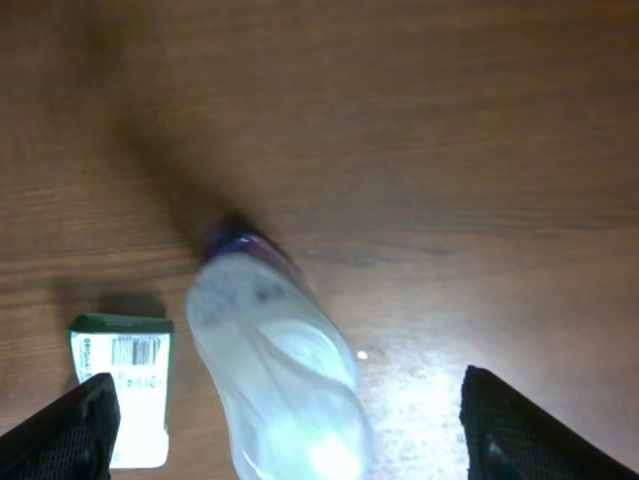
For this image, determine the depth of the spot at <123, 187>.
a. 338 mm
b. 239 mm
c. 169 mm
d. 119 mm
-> b
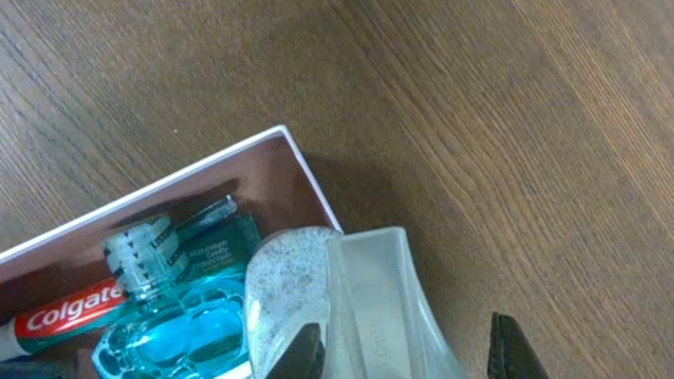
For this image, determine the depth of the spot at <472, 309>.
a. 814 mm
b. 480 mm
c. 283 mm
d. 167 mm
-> c
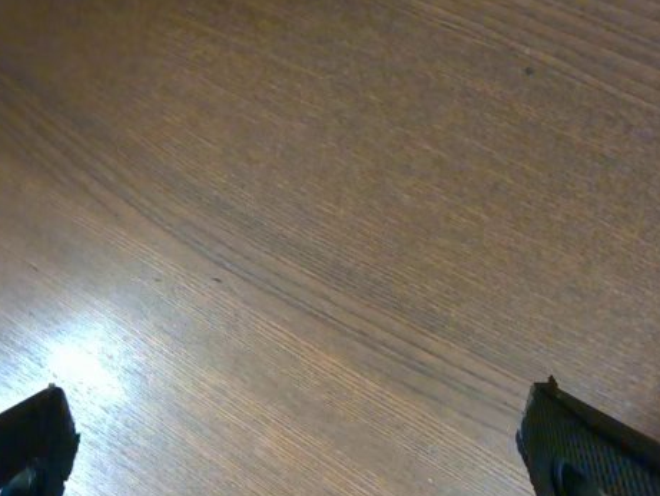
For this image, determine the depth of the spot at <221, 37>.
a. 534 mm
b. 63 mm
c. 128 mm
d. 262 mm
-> d
